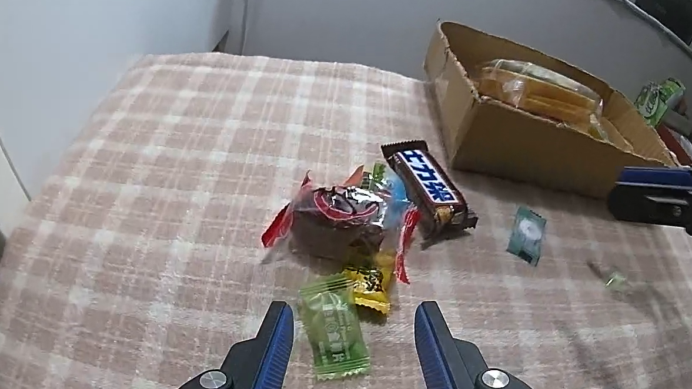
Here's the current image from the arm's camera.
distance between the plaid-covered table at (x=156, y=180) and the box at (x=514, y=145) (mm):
242
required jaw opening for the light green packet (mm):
24
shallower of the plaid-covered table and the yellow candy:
yellow candy
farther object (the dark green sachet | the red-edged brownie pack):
dark green sachet
